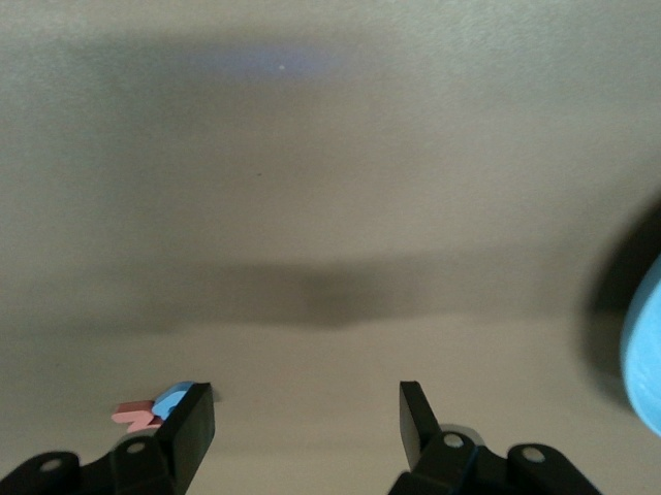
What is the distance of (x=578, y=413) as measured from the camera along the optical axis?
0.830ft

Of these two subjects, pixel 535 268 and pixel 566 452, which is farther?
pixel 566 452

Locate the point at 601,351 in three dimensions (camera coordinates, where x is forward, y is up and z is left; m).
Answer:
(0.229, -0.059, -0.156)

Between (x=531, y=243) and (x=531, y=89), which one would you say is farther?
(x=531, y=243)

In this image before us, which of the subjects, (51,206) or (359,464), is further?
(359,464)

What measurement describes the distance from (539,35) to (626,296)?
14.4 cm

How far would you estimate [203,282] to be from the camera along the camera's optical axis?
0.208 m

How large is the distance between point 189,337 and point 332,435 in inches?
4.51

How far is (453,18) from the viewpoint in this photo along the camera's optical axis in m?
0.155

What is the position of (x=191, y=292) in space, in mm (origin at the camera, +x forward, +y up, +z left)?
(211, -23, 75)

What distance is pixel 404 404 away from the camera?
0.139 metres

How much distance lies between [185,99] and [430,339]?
0.174 m

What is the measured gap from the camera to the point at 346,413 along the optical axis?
0.252 metres

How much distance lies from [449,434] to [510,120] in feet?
0.431

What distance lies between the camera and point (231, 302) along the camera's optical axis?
0.213 metres

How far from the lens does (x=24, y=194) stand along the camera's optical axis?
7.32 inches

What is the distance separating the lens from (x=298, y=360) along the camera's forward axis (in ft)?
0.760
